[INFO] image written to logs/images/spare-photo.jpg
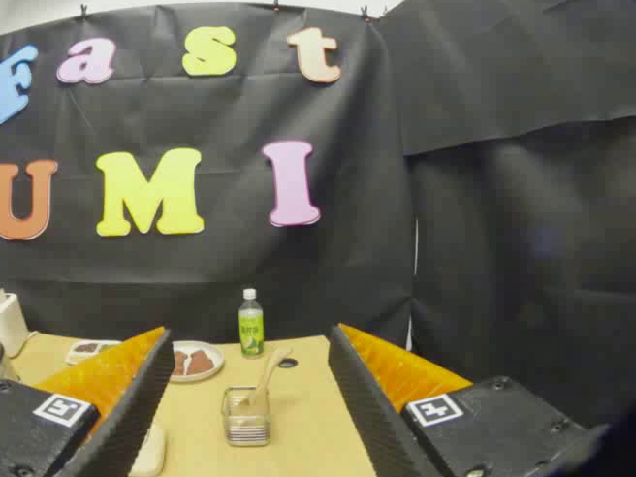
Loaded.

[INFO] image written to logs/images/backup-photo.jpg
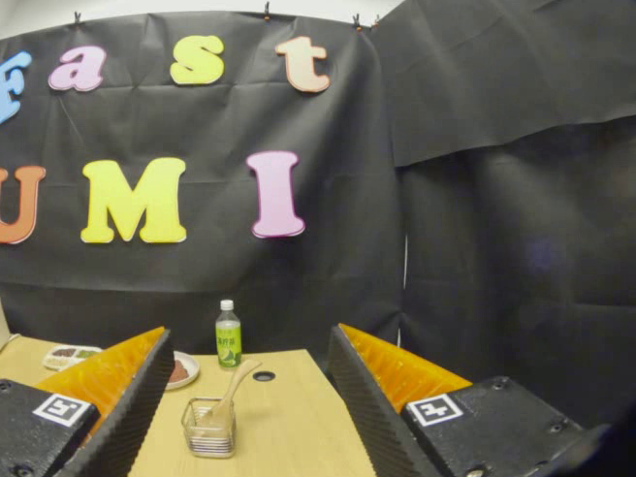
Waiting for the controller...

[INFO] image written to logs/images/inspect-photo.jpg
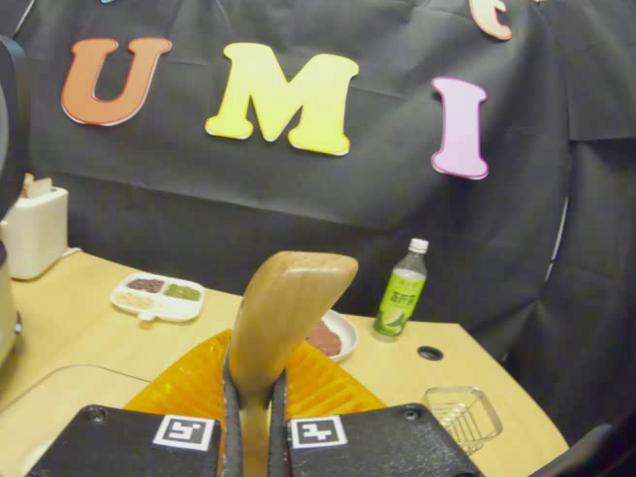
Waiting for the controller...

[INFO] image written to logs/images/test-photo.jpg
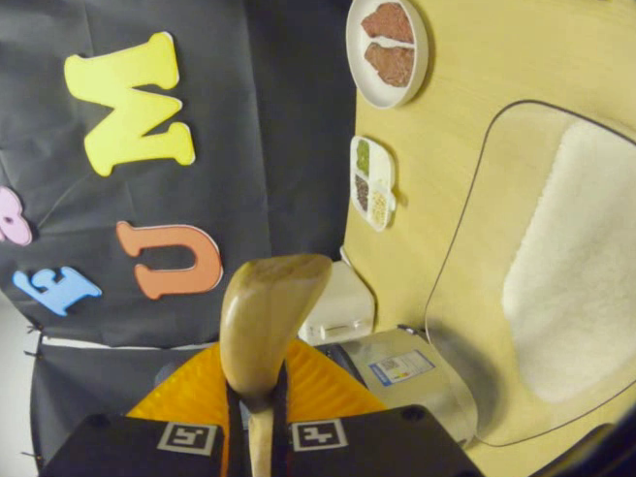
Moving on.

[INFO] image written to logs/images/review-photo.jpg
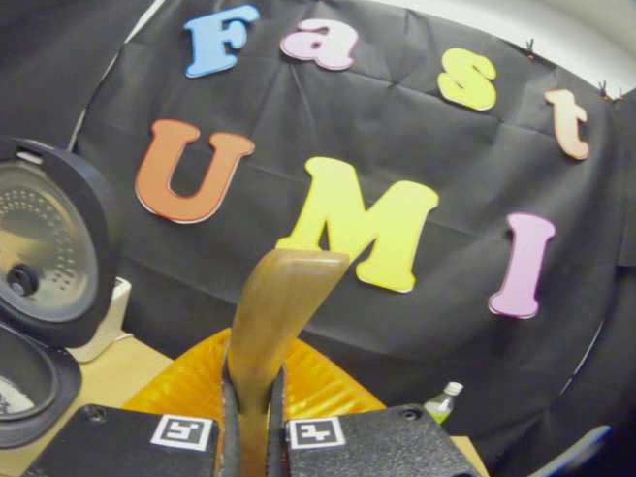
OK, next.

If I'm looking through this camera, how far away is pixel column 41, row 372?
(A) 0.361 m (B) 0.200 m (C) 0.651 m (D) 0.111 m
B
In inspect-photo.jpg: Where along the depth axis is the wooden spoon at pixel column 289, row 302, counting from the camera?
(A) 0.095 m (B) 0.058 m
A
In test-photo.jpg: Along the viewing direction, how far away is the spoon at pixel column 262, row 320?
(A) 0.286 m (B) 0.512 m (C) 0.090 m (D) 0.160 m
C
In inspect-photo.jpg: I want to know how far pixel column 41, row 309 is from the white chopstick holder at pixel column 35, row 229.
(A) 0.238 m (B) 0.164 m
B
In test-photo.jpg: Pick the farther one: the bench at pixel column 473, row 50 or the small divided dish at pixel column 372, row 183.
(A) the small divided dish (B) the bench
A
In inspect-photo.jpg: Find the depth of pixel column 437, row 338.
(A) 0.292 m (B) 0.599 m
B
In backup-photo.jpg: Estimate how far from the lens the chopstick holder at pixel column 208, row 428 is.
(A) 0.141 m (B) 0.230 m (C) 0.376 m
C
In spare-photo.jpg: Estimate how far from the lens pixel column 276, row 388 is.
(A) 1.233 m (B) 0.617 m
B
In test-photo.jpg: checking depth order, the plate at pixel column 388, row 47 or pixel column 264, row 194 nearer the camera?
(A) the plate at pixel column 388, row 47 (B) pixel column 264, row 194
A
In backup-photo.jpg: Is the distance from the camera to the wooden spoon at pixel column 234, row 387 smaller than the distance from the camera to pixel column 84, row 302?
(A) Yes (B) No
A
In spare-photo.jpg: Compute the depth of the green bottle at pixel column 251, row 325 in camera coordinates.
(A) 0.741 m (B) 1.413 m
A
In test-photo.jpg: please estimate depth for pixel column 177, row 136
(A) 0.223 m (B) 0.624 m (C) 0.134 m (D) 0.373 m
B
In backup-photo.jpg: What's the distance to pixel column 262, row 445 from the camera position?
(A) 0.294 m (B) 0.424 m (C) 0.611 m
B
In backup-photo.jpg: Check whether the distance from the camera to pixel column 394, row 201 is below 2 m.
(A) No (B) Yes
B
